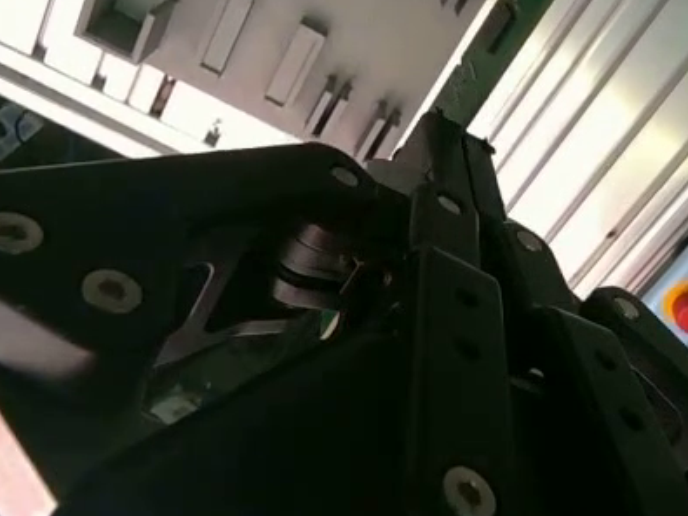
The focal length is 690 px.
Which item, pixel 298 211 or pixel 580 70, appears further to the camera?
pixel 580 70

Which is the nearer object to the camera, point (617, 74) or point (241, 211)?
point (241, 211)

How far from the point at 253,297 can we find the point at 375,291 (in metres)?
0.020

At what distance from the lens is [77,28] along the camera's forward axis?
0.386 m

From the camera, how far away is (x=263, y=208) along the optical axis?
0.336ft

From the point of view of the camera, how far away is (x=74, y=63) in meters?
0.446

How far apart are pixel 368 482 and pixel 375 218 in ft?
0.179

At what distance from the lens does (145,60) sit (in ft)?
1.426

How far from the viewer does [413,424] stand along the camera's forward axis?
0.237 feet

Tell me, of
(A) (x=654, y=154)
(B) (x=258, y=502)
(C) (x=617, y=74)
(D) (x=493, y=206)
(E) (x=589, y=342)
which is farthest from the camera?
(A) (x=654, y=154)

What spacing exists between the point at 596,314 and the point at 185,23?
1.189 ft

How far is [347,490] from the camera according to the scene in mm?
71

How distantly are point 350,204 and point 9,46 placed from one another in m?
0.415

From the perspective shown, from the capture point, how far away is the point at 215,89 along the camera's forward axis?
440 mm

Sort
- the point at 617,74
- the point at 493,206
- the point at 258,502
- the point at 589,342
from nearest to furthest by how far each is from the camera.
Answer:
1. the point at 258,502
2. the point at 589,342
3. the point at 493,206
4. the point at 617,74

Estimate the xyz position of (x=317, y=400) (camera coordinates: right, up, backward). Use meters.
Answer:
(-0.003, -0.016, -0.079)

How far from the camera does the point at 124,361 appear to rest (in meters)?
0.073

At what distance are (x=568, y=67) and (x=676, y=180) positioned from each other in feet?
0.378

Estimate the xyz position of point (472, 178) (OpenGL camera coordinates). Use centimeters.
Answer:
(2.7, 1.7, -14.5)

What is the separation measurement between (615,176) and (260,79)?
246 mm

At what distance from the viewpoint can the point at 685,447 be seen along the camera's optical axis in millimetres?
103

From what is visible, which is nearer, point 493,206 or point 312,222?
point 312,222

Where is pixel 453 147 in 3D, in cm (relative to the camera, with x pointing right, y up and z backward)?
(2.5, 2.5, -15.4)
